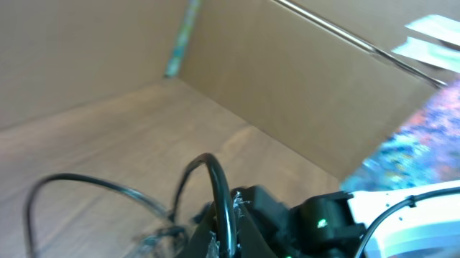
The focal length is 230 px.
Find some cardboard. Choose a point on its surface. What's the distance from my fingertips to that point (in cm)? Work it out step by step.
Where the fingertips would meet: pixel (228, 211), depth: about 9.5 cm
Cardboard: pixel (325, 97), depth: about 81.8 cm
Forward = object depth - fingertip depth = 81.8 - 9.5 = 72.3 cm
Right of the fingertips: about 33.3 cm
Down from the fingertips: about -14.8 cm
Distance = sqrt(forward^2 + right^2 + down^2) = sqrt(72.3^2 + 33.3^2 + (-14.8)^2) = 81.0 cm
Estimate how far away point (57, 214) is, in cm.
41.2
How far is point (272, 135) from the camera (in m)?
0.943
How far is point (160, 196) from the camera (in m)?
0.526
